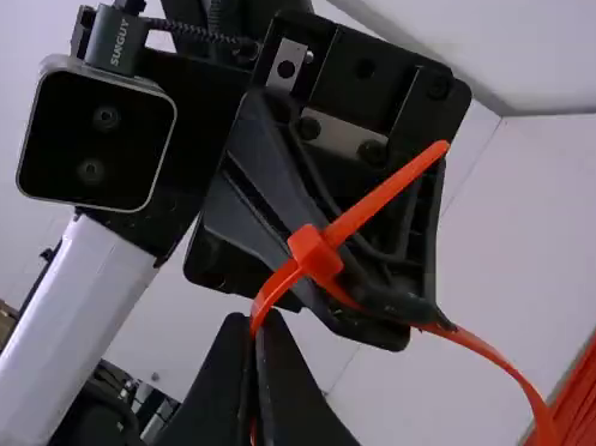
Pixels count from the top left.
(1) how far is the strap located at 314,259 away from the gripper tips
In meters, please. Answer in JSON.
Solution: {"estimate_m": 0.023}
